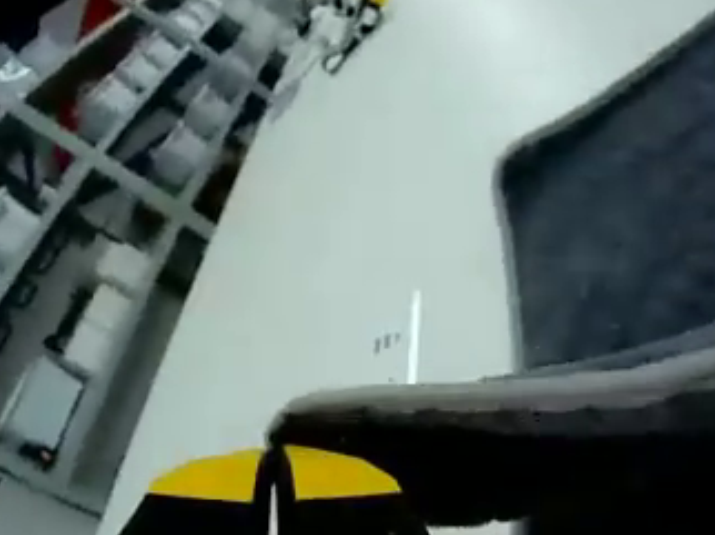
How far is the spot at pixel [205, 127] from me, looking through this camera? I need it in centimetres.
Around 305.5 centimetres
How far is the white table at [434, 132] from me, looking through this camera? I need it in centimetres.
Around 46.4 centimetres
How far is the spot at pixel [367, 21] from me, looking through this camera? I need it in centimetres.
Around 86.1 centimetres
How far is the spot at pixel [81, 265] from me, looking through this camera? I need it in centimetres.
Around 242.2 centimetres
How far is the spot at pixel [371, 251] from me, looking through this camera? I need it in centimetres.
Around 44.2 centimetres
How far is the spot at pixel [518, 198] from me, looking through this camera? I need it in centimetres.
Around 29.8 centimetres
